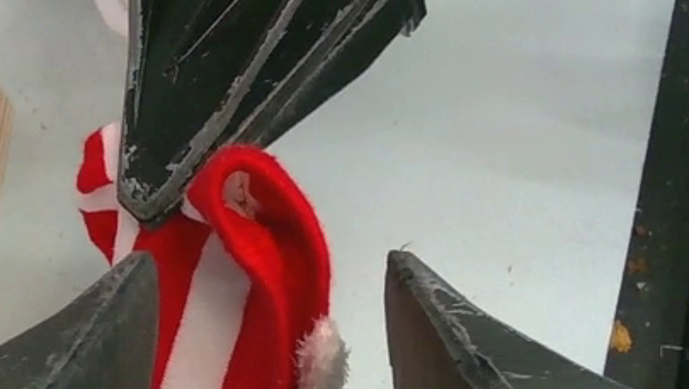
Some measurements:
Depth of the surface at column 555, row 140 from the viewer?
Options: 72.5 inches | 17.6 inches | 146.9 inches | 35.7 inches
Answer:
17.6 inches
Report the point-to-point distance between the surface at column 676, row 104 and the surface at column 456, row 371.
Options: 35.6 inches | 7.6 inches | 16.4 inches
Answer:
16.4 inches
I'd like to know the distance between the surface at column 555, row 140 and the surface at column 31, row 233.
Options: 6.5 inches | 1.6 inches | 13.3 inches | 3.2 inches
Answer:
13.3 inches
